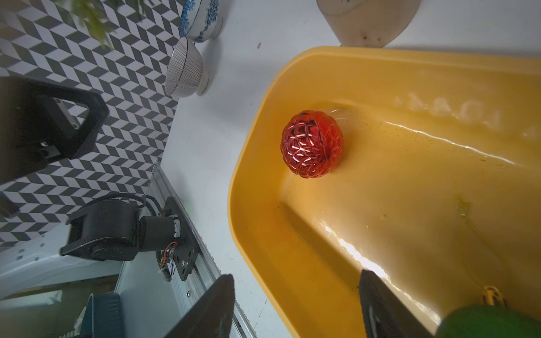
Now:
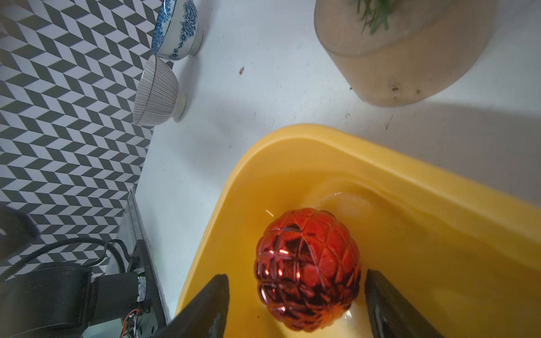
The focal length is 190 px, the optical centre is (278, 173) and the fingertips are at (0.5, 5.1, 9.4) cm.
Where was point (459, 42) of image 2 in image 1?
[396, 4]
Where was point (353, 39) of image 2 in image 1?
[338, 4]
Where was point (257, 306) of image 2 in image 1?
[277, 199]
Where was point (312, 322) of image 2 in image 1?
[316, 171]
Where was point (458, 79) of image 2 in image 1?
[404, 29]
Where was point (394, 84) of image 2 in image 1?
[363, 34]
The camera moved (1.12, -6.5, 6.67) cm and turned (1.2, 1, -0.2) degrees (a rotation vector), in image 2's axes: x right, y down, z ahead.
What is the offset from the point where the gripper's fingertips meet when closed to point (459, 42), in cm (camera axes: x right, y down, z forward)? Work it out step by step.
Same point in image 1: (396, 4)
Lens distortion: small
Without the rotation = (396, 4) rotated by (-1.2, -1, 0.2) degrees = (390, 13)
Shift in x = 390 − 459 = -69 px
Pixels from centre = 390 − 278 = 112 px
Depth = (focal length × move right − pixels from centre × move ahead) ÷ shift = (190 × 1.12 − 112 × 6.67) ÷ (-69) = (212.8 − 747.04) ÷ (-69) = -534.24 ÷ (-69) = 7.7 cm
Right of the camera ≈ 7.4 cm
Down from the camera ≈ -5.0 cm
Offset = (right, down, depth) − fingertips = (7.4, -5.0, 7.7) − (0.5, 5.1, 9.4) = (6.9, -10.1, -1.7) cm
Between the fingers? no
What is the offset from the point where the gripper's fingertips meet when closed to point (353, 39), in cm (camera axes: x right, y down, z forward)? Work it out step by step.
Same point in image 1: (338, 4)
Lens distortion: small, but non-square pixels can throw off triangulation
Estimated depth ≈ 8.7 cm
Right of the camera ≈ 3.5 cm
Down from the camera ≈ -5.8 cm
Offset = (right, down, depth) − fingertips = (3.5, -5.8, 8.7) − (0.5, 5.1, 9.4) = (3.0, -10.9, -0.7) cm
Between the fingers? no
